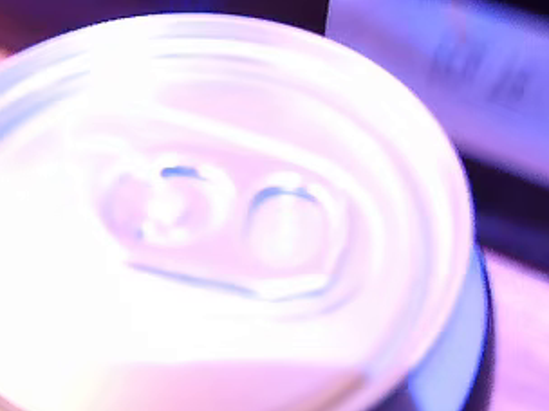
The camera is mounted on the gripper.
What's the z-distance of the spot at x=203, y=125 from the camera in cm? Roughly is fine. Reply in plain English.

10 cm or so.

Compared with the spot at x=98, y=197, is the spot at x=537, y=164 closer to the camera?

no

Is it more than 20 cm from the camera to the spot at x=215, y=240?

no

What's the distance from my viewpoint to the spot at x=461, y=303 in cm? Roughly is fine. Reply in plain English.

Around 8 cm.

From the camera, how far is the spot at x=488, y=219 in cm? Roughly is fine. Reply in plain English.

Looks like 21 cm.

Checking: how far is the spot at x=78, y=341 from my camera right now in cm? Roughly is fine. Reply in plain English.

The depth is 8 cm.

